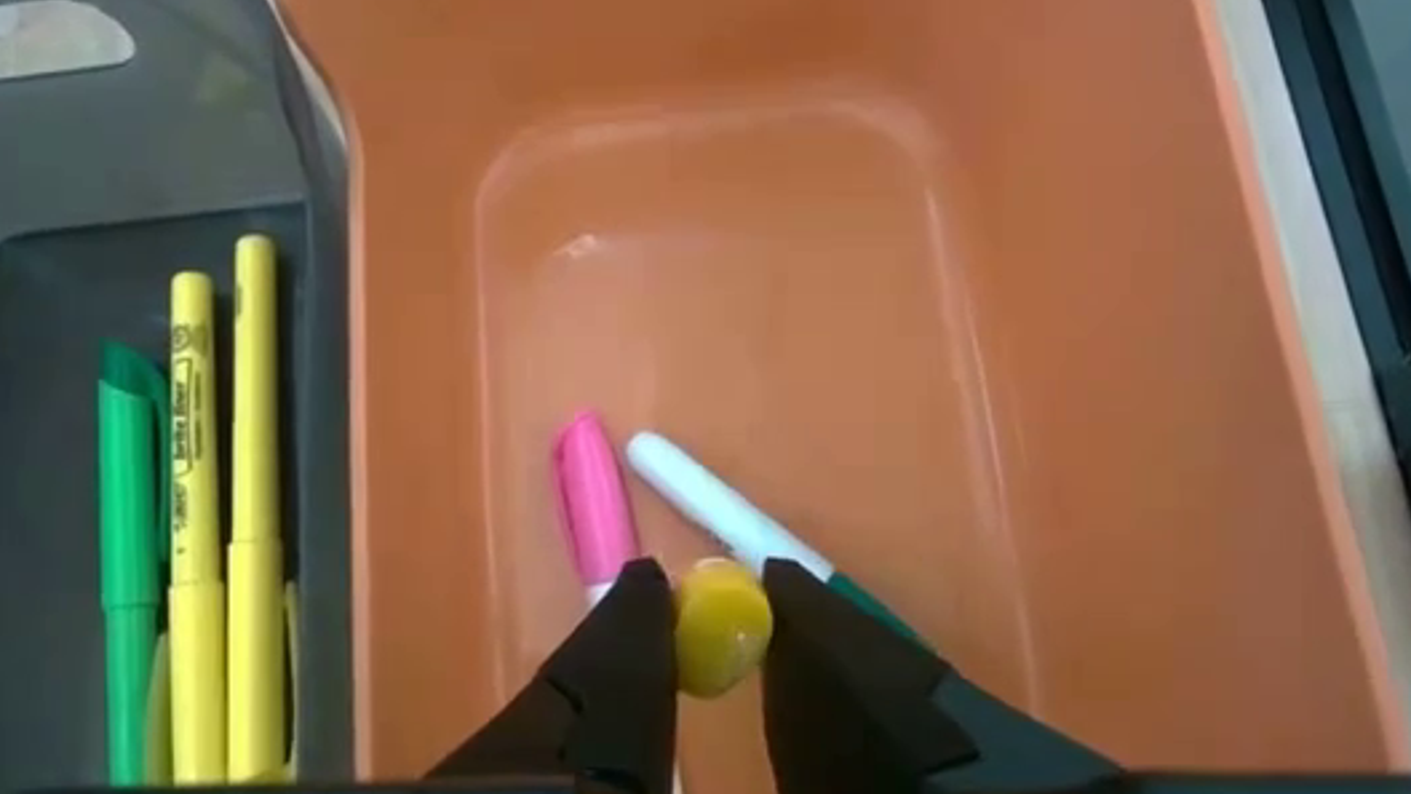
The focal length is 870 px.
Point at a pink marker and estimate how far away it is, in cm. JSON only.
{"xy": [594, 498], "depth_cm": 19.1}
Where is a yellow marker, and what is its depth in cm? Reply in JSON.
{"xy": [722, 624], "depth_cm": 9.2}
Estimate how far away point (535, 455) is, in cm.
20.0
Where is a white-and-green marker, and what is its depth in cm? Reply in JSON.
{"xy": [730, 519], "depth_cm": 18.5}
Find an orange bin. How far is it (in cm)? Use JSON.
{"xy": [1099, 356], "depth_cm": 15.6}
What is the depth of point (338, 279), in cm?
21.4
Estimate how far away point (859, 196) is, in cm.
20.5
